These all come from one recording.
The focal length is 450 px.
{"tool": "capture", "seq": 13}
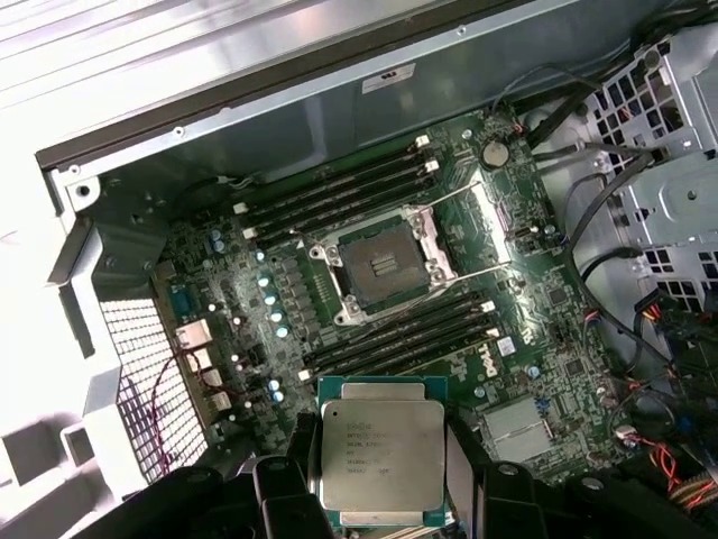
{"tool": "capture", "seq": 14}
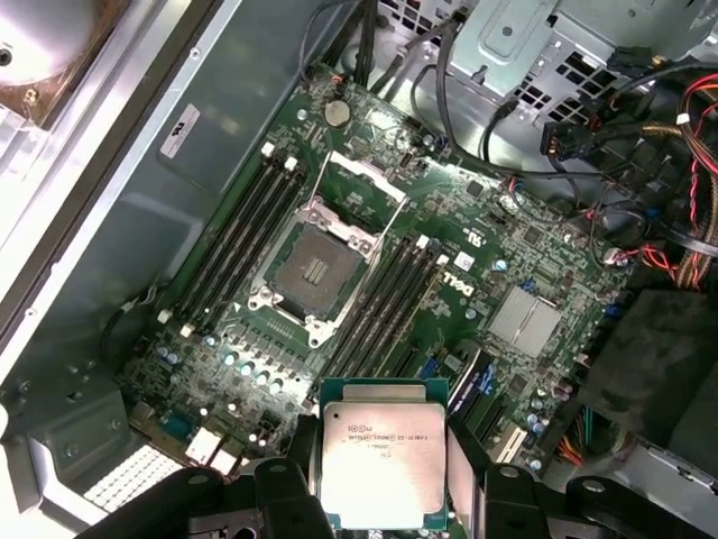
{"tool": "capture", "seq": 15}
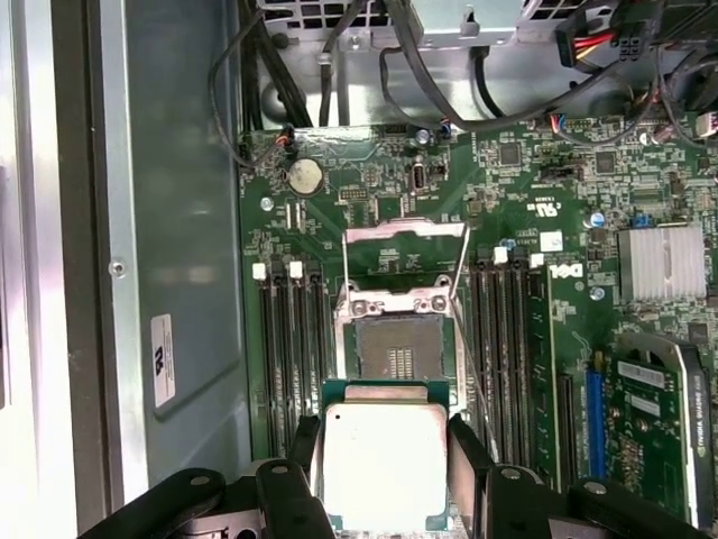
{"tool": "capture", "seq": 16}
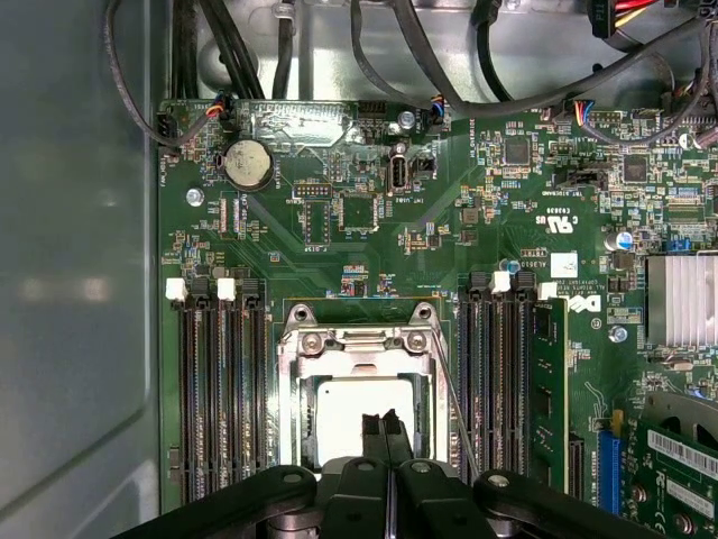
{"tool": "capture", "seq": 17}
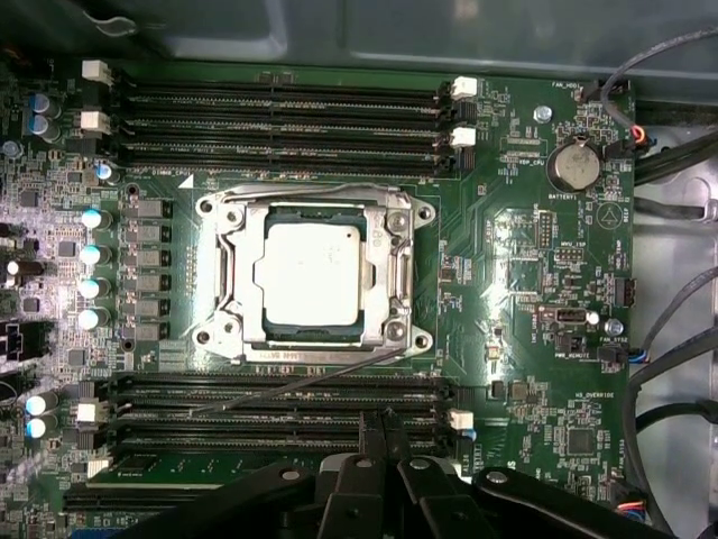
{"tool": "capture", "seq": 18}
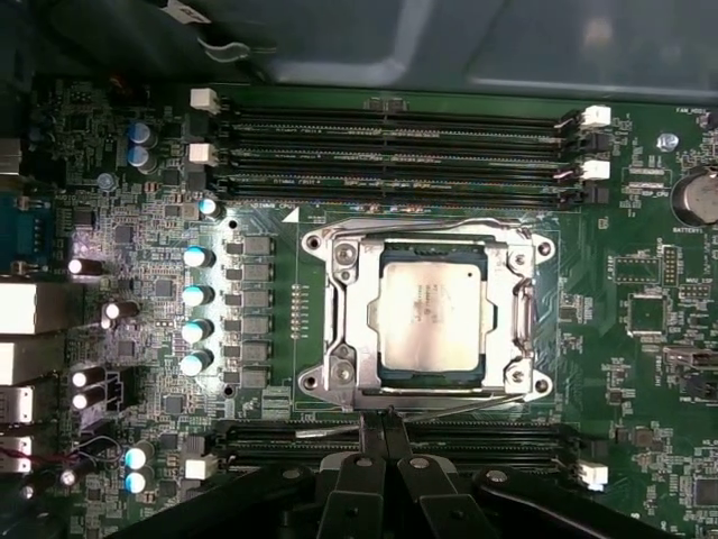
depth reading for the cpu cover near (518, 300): 17.6 cm
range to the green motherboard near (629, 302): 18.3 cm
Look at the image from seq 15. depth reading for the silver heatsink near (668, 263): 25.6 cm
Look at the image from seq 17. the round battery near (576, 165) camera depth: 19.2 cm
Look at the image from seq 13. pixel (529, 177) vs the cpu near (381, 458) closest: the cpu near (381, 458)
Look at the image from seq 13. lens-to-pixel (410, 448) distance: 15.3 cm
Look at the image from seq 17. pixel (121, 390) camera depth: 18.0 cm
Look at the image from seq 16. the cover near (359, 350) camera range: 19.4 cm
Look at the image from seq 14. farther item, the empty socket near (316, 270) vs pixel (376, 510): the empty socket near (316, 270)
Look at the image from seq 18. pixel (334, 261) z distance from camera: 17.3 cm
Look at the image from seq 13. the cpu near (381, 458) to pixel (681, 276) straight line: 30.2 cm
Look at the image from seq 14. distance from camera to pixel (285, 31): 27.9 cm
